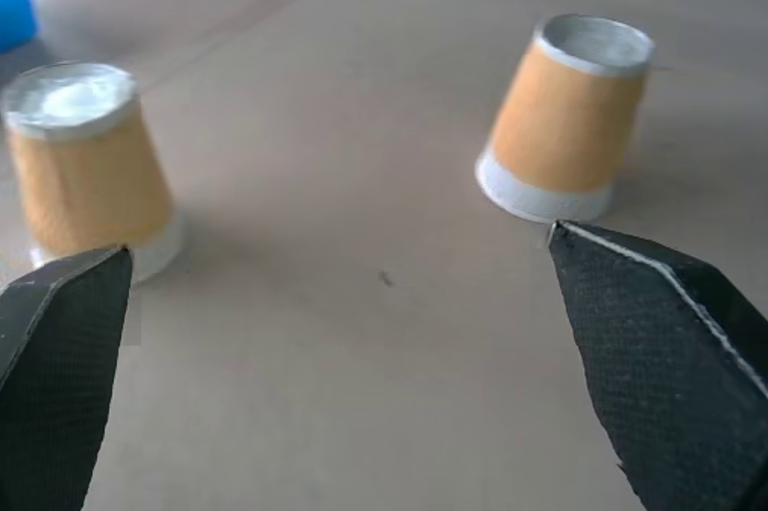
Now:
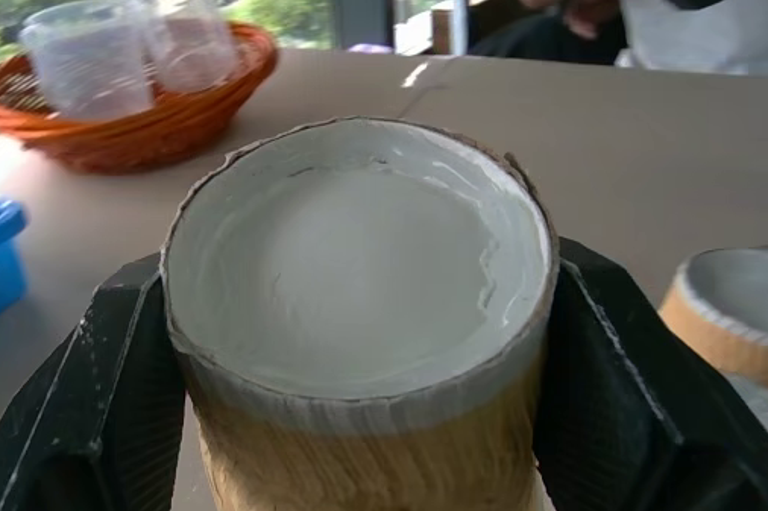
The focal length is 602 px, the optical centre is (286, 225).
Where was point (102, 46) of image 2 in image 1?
out of view
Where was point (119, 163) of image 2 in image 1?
out of view
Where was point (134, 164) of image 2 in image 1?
out of view
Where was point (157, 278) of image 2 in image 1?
on the gripper
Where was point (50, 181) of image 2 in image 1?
out of view
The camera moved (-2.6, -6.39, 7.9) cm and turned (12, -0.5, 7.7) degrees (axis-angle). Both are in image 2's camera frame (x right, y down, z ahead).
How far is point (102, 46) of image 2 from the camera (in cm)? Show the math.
Match in image 1: out of view, so can't triangulate
Depth by eye ≈ 45.9 cm
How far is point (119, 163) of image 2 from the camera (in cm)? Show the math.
Match in image 1: out of view, so can't triangulate
Depth by eye ≈ 49.3 cm
